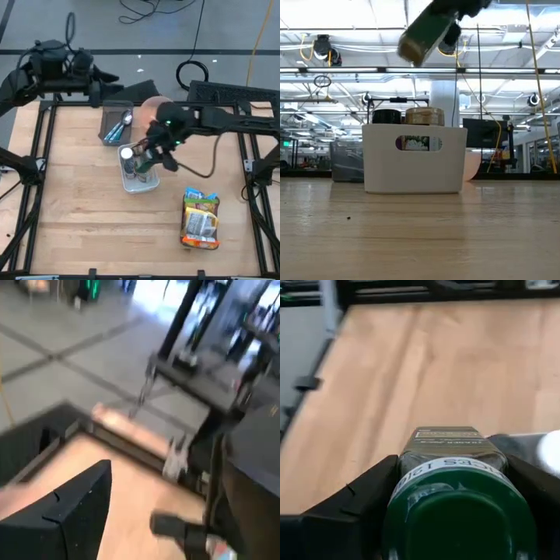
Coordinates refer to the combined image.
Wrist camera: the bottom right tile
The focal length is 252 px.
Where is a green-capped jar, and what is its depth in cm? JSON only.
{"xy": [457, 501], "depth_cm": 6.8}
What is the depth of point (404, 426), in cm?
41.8
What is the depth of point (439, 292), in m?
0.524
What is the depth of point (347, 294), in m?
0.578
